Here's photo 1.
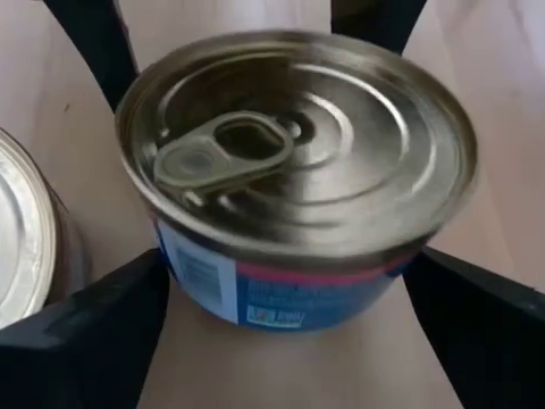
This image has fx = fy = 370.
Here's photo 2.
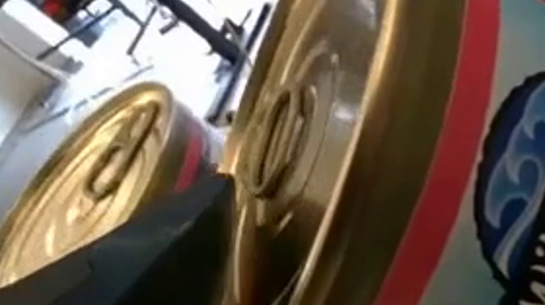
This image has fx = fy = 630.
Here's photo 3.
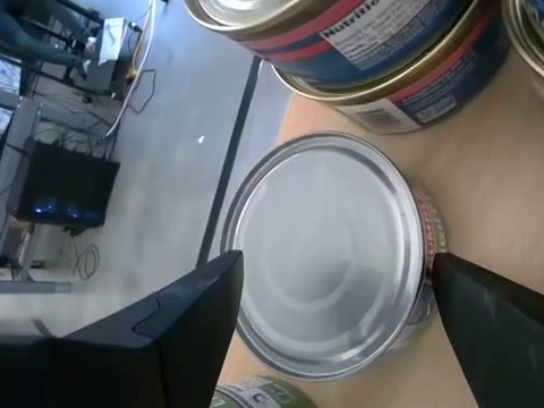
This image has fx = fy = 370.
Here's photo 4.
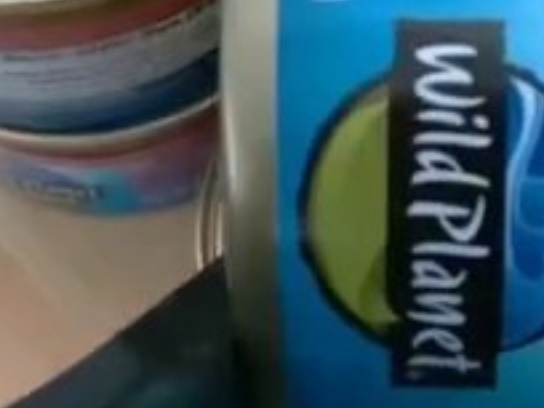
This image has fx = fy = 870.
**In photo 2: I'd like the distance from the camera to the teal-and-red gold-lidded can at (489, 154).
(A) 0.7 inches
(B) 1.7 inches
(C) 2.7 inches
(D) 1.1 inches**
C

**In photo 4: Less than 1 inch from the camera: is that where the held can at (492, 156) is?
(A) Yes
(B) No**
B

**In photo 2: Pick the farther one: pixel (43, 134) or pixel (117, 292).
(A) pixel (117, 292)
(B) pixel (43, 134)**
B

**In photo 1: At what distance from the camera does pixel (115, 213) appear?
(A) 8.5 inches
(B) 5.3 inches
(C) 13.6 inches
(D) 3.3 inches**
B

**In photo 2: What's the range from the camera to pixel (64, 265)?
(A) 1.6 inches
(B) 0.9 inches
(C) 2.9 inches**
C

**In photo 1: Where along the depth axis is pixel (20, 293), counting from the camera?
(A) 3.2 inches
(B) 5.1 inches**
A

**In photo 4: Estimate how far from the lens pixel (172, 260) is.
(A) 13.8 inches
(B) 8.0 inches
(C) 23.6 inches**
A

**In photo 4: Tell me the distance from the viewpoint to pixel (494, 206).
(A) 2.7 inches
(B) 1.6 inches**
A

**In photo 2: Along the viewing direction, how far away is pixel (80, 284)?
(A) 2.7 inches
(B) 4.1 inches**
A

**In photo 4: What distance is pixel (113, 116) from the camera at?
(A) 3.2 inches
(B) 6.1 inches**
B

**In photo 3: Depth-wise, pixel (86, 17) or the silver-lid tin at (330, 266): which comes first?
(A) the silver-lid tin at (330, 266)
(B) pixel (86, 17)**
A

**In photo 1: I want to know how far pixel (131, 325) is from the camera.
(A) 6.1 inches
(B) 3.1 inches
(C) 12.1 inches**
B

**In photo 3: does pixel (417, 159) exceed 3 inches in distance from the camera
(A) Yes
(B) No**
A

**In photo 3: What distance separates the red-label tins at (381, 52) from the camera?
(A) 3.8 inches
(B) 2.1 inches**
A

